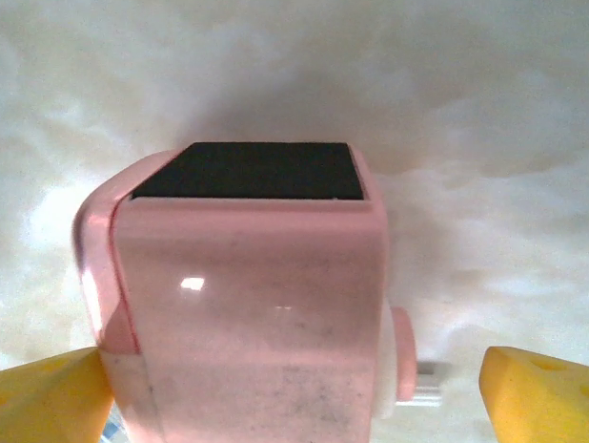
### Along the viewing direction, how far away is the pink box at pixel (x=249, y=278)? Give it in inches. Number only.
2.6

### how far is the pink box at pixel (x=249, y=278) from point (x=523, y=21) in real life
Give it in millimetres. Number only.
96

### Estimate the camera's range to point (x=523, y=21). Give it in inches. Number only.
3.8

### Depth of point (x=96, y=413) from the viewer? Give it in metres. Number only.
0.086

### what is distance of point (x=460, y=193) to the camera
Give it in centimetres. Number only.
11.6

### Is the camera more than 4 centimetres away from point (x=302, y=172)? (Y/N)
Y

